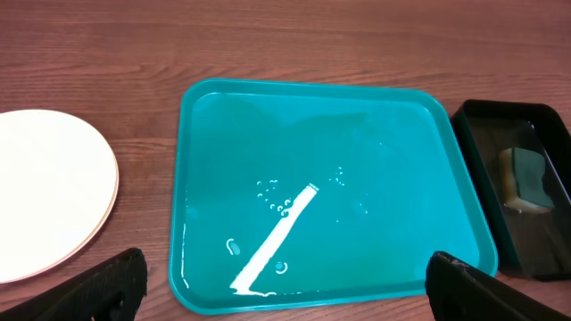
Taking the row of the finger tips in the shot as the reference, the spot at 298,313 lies below it.
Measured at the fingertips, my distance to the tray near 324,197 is 293 mm.
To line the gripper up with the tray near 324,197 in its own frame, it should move 50 mm right and 139 mm down.
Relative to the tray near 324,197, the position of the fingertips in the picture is lower.
